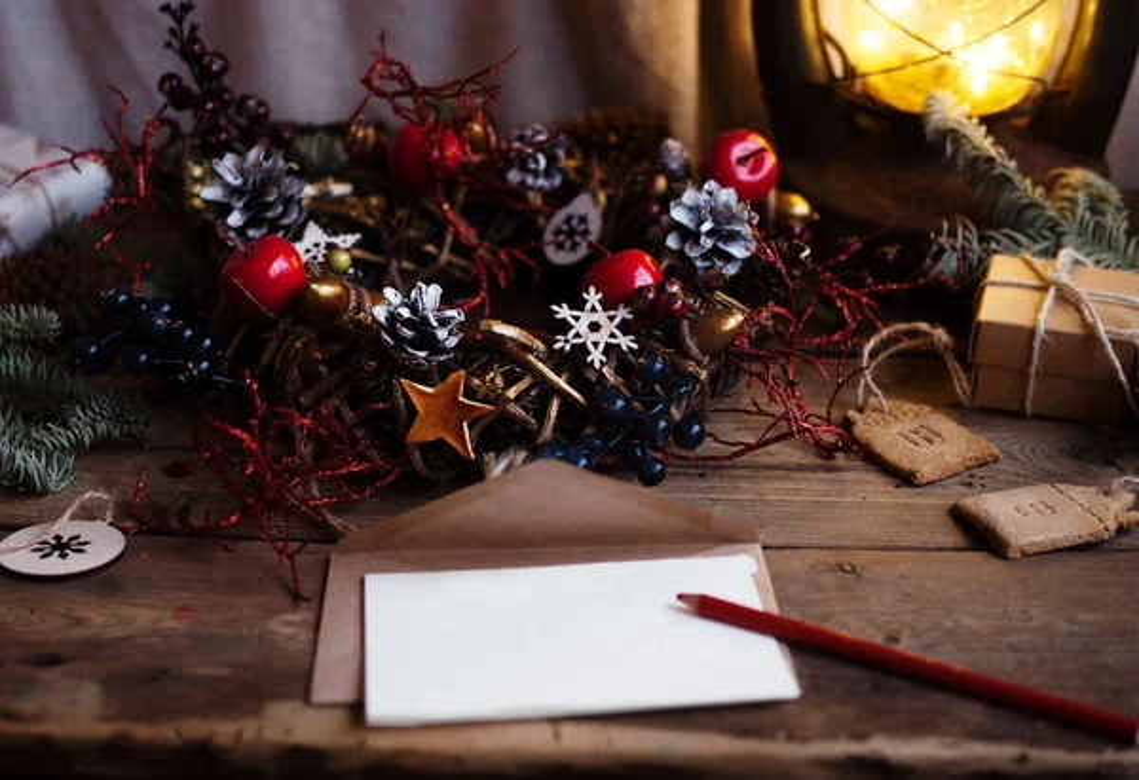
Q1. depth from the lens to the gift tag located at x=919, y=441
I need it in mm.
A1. About 711 mm.

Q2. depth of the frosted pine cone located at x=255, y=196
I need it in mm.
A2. About 733 mm.

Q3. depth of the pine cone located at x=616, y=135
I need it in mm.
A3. About 852 mm.

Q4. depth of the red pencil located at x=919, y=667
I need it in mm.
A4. About 593 mm.

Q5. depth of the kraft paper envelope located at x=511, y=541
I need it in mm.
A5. About 641 mm.

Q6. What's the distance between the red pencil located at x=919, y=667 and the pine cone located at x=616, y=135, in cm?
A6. About 35.5 cm.

